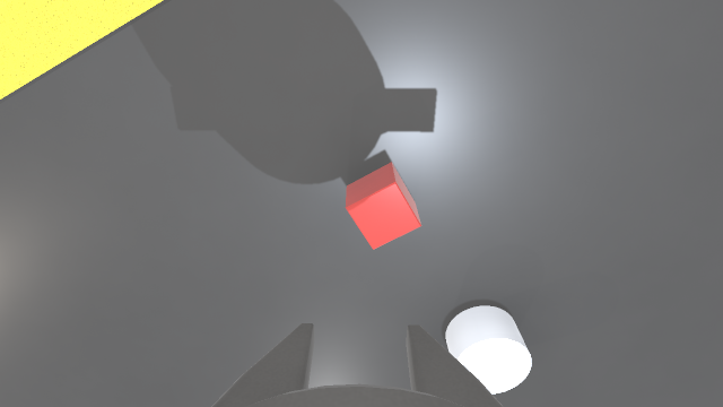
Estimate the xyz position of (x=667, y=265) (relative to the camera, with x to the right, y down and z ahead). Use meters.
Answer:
(0.188, 0.038, 0.262)

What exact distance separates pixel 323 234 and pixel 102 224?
0.420 feet

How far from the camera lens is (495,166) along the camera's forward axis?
23.3 centimetres

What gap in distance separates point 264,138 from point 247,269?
0.280ft

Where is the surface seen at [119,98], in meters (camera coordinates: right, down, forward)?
(-0.123, -0.053, 0.215)

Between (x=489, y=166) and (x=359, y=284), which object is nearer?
(x=489, y=166)

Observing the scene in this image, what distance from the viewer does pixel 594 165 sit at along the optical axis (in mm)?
233

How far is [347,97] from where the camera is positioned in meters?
0.216

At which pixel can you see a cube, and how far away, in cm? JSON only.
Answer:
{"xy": [382, 206], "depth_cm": 21.1}

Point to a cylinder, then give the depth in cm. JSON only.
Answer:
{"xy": [489, 347], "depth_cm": 25.2}

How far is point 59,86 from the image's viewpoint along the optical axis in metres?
0.212

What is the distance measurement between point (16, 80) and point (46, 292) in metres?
0.818

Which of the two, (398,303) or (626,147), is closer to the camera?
(626,147)

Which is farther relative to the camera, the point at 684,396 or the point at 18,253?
the point at 684,396

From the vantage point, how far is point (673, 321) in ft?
0.926

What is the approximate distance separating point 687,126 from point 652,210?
0.050 m

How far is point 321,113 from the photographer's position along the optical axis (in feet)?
0.720

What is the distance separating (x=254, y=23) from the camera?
0.658ft

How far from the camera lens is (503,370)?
26.0 cm
